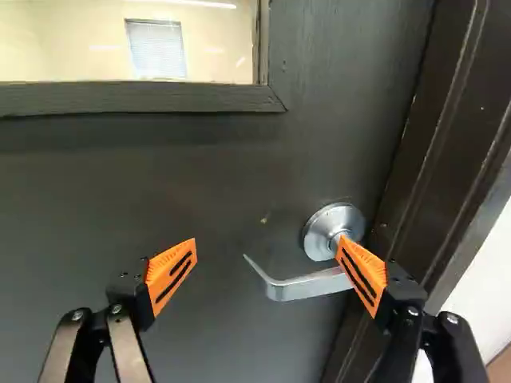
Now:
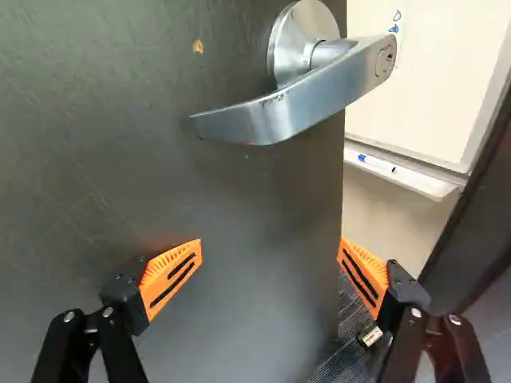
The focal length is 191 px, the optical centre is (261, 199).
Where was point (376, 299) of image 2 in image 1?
on the gripper
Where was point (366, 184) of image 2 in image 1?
hidden
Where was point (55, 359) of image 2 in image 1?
on the gripper
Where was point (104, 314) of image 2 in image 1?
on the gripper
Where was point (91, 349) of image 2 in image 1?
on the gripper
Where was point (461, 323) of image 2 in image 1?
on the gripper
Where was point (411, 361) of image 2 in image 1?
on the gripper
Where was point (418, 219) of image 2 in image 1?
hidden
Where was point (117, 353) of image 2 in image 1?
on the gripper
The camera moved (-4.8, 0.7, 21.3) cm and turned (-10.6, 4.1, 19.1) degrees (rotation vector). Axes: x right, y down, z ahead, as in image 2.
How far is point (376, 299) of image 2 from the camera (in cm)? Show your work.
Match in image 1: it moves with the camera, so can't triangulate
Depth by eye ≈ 12.3 cm
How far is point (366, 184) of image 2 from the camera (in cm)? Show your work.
Match in image 1: hidden, so can't triangulate
Depth by eye ≈ 83.6 cm
